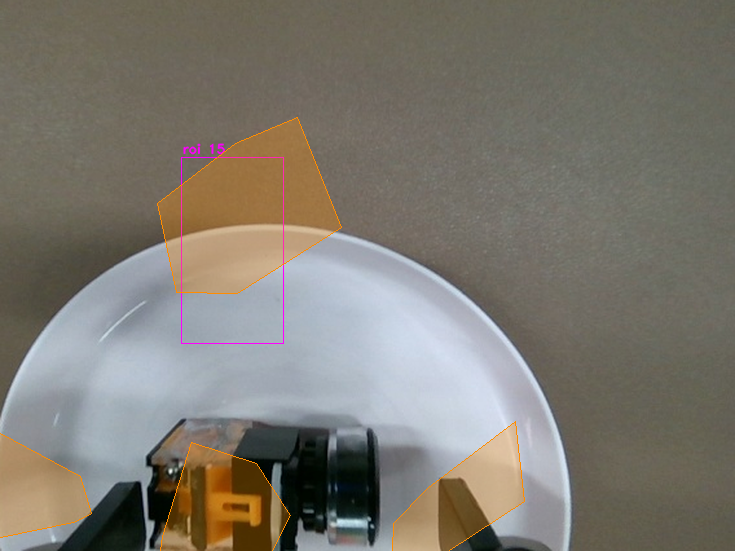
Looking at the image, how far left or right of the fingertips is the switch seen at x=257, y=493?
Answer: I'd say 0.3 inches left.
